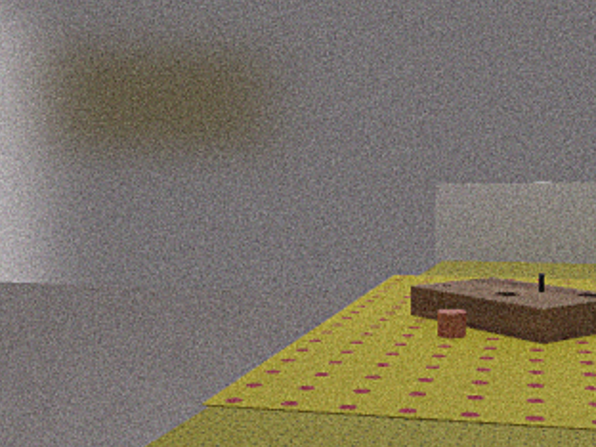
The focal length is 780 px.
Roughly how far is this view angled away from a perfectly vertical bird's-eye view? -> 87 degrees
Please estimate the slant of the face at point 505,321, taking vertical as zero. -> 0 degrees
